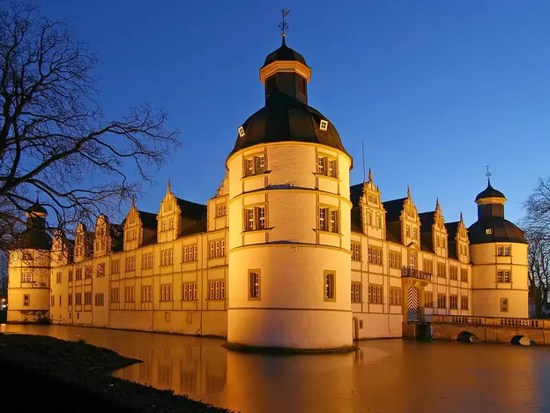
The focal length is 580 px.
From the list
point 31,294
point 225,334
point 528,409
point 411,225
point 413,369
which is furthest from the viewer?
point 31,294

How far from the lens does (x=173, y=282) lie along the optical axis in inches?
1814

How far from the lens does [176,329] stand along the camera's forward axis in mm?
44582

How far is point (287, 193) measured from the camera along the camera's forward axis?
28.3 meters

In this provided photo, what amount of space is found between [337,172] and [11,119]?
18062mm

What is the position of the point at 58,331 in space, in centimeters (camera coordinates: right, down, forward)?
(-1756, 1012, 4675)

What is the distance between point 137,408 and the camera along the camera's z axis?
801cm

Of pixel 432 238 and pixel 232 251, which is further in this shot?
pixel 432 238

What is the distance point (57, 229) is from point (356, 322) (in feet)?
89.2

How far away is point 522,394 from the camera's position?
15549 mm

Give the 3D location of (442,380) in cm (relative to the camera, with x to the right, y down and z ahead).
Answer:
(529, 549, 1818)

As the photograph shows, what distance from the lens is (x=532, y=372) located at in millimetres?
21405

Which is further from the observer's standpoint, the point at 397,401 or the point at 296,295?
the point at 296,295

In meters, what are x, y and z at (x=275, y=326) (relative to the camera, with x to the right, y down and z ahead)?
(0.02, 5.67, 27.17)

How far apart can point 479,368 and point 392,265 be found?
22.8 metres

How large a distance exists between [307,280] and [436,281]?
2693 centimetres

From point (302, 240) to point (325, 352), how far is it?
17.6ft

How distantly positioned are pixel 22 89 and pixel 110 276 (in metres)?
42.8

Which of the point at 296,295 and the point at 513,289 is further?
the point at 513,289

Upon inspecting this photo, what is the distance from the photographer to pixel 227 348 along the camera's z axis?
28997mm

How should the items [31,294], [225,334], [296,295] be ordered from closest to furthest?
[296,295]
[225,334]
[31,294]

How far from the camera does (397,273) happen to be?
149 feet

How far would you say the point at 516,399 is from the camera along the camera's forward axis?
14.7 metres
